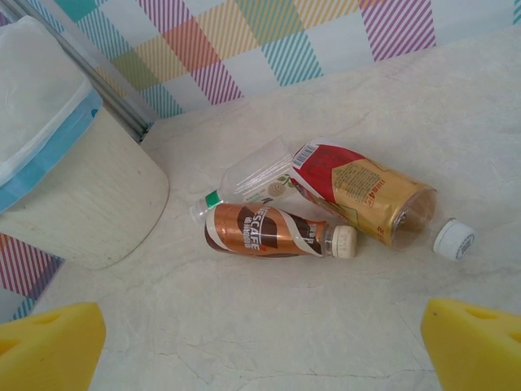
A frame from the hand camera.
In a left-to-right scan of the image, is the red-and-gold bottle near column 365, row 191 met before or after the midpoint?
after
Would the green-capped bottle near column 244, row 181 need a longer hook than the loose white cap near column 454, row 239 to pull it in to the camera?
yes
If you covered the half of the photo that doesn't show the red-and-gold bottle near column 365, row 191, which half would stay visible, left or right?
right
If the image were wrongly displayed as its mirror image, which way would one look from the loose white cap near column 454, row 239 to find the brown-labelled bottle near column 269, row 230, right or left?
right
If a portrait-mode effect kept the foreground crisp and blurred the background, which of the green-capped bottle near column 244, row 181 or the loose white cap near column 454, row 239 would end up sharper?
the loose white cap
